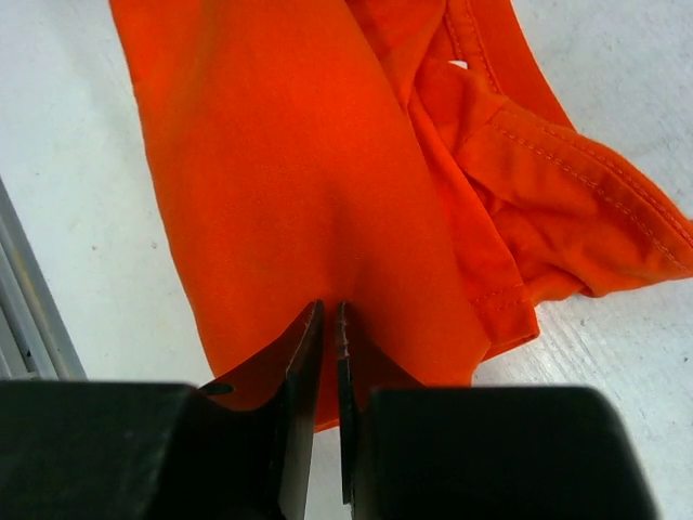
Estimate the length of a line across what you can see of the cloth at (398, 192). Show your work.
True size ~ 18.3 cm
Opposite edges: (156, 192), (661, 192)
Size in the image = 661 - 156 = 505 px
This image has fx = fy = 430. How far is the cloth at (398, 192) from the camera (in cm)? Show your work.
Distance from the camera = focal length * true size / size in the image = 430 * 18.3 / 505 = 15.6 cm
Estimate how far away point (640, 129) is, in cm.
16.8
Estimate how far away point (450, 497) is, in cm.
2.9
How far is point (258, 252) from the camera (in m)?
0.153
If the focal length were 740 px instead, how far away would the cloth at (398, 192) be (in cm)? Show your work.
Distance from the camera = focal length * true size / size in the image = 740 * 18.3 / 505 = 26.8 cm
